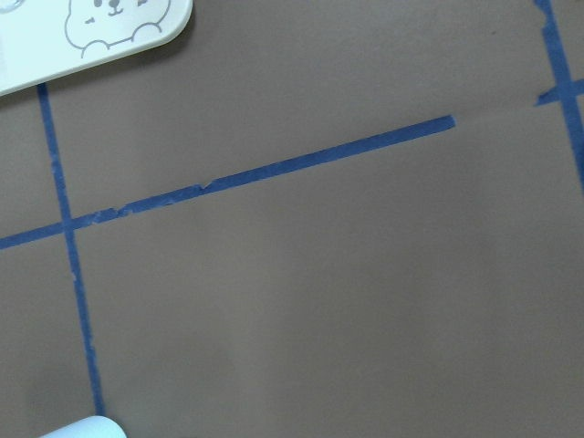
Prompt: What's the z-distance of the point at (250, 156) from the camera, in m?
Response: Approximately 0.330 m.

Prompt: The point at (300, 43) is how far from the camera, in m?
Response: Approximately 0.322 m.

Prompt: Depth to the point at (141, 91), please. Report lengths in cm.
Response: Approximately 35.3 cm.

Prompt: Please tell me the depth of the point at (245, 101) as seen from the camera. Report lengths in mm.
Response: Approximately 331 mm.

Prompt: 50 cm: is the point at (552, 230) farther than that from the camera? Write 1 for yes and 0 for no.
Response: 0

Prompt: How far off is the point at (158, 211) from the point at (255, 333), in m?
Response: Approximately 0.127 m.

